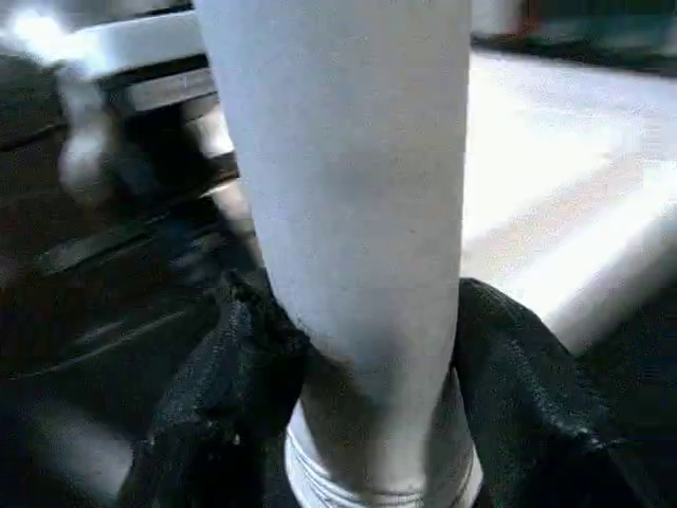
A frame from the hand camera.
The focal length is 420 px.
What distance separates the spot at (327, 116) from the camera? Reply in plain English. From where the picture was taken, the spot at (327, 116) is about 5.5 cm away.
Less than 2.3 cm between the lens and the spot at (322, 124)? Nope.
